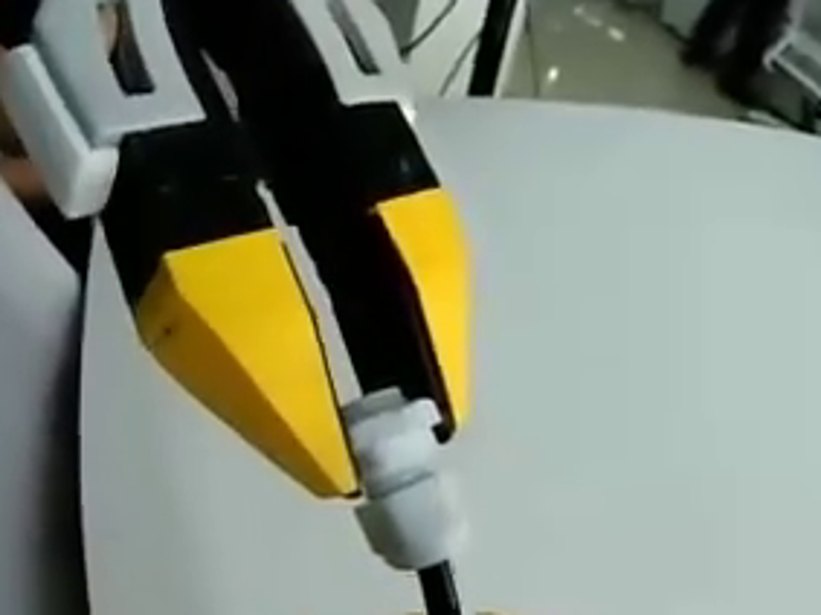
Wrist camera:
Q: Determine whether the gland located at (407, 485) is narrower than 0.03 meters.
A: yes
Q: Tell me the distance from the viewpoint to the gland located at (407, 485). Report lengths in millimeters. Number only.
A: 104
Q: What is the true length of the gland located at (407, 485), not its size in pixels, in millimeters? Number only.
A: 33
